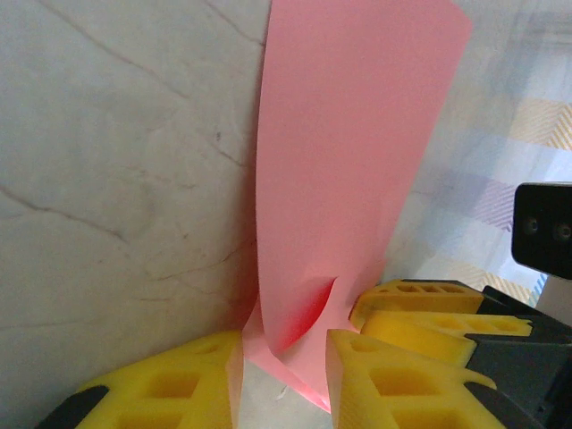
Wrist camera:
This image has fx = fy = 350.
Prompt: Distance between the surface at (455, 220) and the paper at (349, 134) please
(Unit: millimetres) Leave out the unit.
Response: 198

Prompt: In this picture, how far from the camera is the paper at (349, 134) (millimetres)? Leave out the unit.
Response: 105

Prompt: Could you check which is nearer to the camera, the surface at (166, 382) or the surface at (284, 199)?
Response: surface at (166, 382)

Prompt: distance the surface at (348, 258) and the surface at (169, 372)
(Unit: millimetres) Leave out the unit.
Response: 84

Prompt: Can you tell me whether the surface at (455, 220) or the surface at (169, 372) is closer to the camera?
Response: surface at (169, 372)

Prompt: Please compare the surface at (281, 305) and the surface at (348, 258) and say which is nearer to the camera.
Response: surface at (281, 305)

